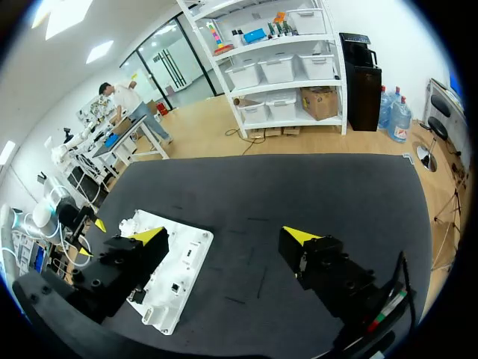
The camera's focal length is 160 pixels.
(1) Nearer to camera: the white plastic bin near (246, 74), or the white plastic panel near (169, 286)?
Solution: white plastic panel
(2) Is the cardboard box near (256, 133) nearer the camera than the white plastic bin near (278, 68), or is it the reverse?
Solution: white plastic bin
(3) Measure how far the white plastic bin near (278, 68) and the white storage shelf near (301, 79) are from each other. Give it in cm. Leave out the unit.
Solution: 21.1
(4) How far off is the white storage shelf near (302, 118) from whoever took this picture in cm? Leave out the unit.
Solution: 132.9
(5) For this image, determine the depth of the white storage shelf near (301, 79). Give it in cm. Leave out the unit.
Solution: 102.5
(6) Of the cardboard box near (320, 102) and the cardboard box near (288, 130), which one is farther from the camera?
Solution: cardboard box near (288, 130)
